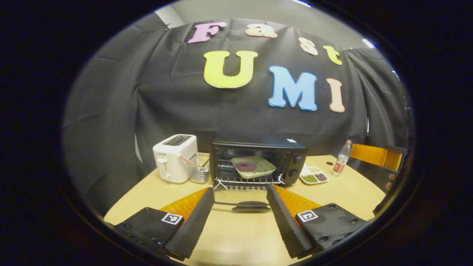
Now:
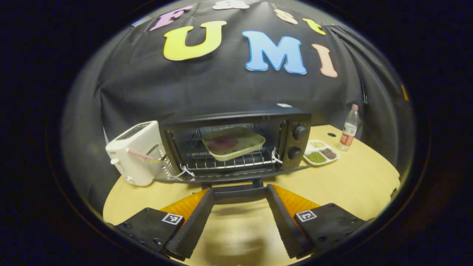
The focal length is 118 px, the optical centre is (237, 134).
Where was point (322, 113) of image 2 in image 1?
[325, 145]
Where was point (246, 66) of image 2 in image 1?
[268, 102]
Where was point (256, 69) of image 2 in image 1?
[276, 105]
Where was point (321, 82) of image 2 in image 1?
[328, 118]
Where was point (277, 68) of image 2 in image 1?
[292, 105]
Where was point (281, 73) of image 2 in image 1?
[295, 109]
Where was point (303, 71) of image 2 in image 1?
[314, 108]
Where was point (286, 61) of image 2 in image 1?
[301, 98]
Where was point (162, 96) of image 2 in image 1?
[197, 114]
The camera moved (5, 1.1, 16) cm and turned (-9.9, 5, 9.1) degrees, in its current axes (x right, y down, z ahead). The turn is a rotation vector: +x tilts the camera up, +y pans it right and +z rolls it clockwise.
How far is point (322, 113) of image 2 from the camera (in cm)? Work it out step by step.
Match in image 1: (325, 145)
Lens distortion: too large to triangulate
Depth ≈ 64.5 cm
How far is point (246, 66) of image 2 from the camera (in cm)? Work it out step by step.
Match in image 1: (268, 102)
Lens distortion: too large to triangulate
Depth ≈ 50.6 cm
